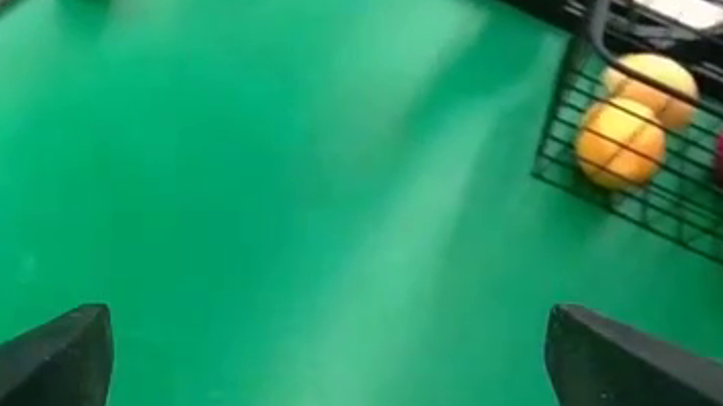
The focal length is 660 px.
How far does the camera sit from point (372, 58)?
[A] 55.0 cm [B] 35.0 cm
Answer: [A] 55.0 cm
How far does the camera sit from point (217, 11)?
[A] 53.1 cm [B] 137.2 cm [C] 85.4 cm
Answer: [A] 53.1 cm
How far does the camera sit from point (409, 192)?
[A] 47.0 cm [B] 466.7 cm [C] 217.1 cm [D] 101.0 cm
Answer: [A] 47.0 cm
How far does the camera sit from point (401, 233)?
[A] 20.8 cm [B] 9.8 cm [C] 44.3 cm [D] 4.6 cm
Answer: [C] 44.3 cm
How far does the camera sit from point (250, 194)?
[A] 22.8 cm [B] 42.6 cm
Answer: [B] 42.6 cm
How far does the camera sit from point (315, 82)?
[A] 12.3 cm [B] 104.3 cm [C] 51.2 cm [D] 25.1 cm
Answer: [C] 51.2 cm
